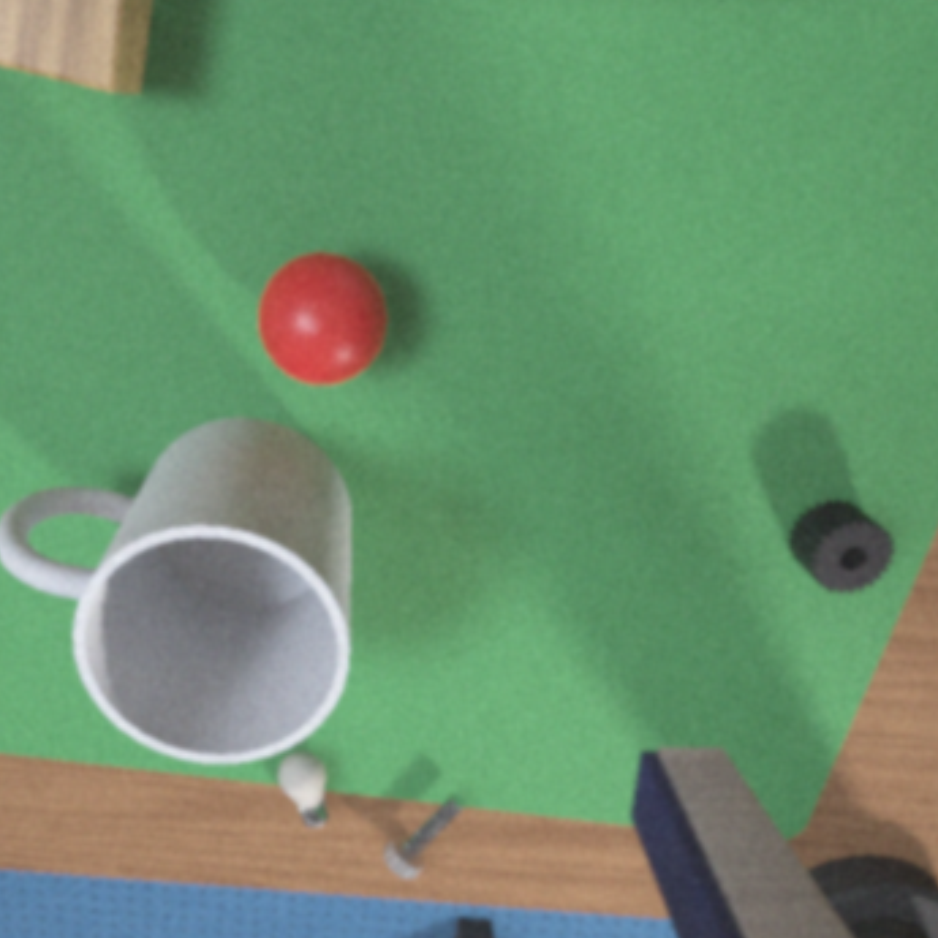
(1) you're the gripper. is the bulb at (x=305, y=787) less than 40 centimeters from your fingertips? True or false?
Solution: True.
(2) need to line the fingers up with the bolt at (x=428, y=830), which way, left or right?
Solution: Right.
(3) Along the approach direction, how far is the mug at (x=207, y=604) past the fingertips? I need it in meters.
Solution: Roughly 0.246 meters ahead of the tips.
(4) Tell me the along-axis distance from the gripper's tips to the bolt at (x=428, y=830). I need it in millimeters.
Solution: 240 millimeters or so.
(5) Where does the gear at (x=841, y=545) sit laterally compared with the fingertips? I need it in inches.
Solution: Should be 7.6 inches to the right.
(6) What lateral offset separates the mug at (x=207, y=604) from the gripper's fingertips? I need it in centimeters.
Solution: Close to 4.3 centimeters to the left.
